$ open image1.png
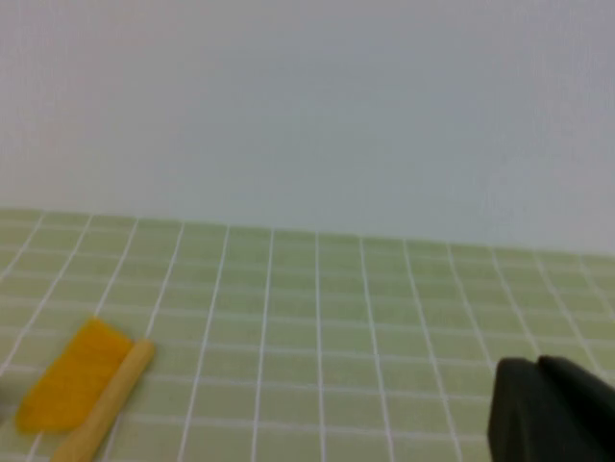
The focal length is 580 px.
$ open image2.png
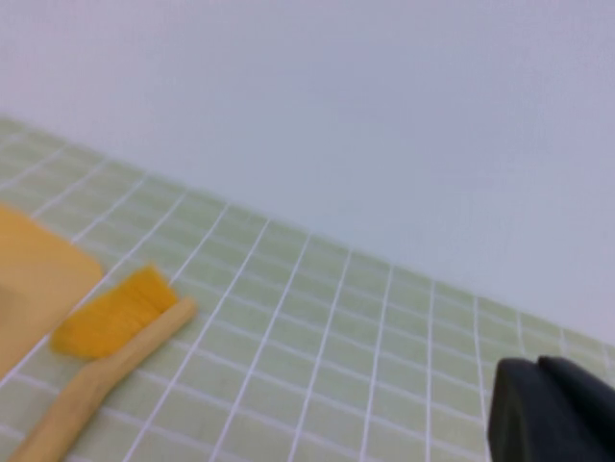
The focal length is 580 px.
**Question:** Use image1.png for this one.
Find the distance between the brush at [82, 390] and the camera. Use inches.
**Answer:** 17.0 in

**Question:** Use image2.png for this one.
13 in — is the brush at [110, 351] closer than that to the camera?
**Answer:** no

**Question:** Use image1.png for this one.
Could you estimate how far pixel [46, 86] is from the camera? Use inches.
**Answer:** 21.7 in

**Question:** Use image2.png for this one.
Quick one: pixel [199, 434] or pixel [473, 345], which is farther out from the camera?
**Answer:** pixel [473, 345]

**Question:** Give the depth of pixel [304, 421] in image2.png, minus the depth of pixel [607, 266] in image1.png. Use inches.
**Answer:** -8.8 in

